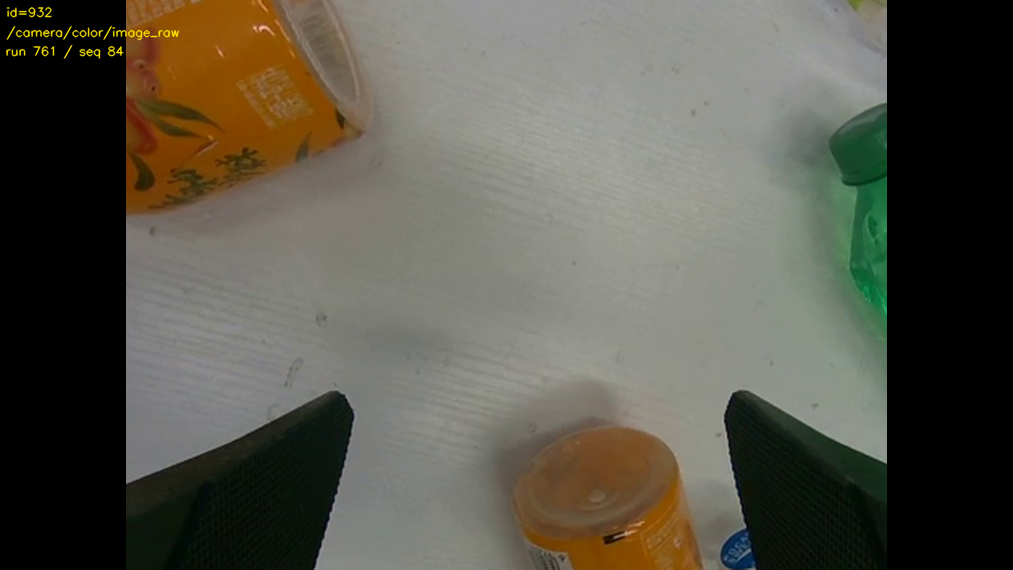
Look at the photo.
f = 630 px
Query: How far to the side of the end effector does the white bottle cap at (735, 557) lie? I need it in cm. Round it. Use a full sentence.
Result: The lateral shift required before the jaws line up with the white bottle cap at (735, 557) is 8 cm to the right.
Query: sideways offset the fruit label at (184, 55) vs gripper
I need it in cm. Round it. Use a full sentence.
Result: To be in line with the fruit label at (184, 55), the fingertips should slide 8 cm to the left.
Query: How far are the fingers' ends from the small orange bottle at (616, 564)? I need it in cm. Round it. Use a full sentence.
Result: The gap between the jaw tips and the small orange bottle at (616, 564) is about 8 cm.
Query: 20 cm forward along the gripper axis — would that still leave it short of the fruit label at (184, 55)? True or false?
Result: False
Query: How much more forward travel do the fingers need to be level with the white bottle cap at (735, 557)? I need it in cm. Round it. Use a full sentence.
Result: The gripper's remaining advance to be level with the white bottle cap at (735, 557) is 3 cm.
